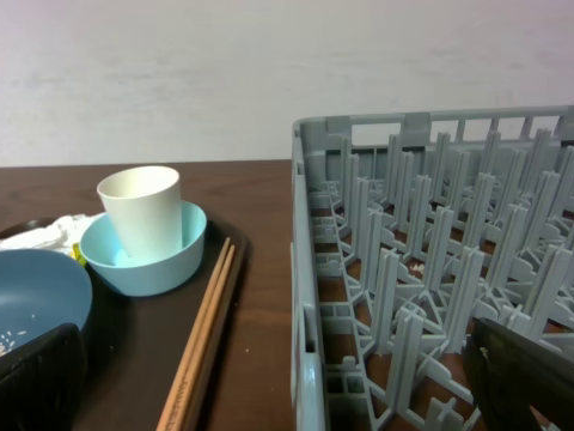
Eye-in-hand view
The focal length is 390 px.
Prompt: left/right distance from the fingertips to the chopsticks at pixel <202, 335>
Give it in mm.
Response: 53 millimeters to the left.

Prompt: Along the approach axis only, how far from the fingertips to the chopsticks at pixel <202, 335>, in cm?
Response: 16.9 centimeters.

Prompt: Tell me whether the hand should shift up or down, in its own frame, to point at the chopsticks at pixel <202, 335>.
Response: Down.

